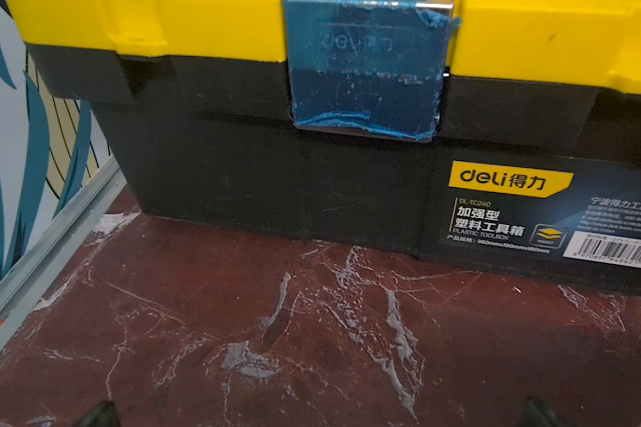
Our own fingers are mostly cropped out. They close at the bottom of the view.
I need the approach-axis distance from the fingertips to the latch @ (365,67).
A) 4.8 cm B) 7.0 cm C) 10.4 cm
C)
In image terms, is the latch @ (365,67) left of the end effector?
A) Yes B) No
B)
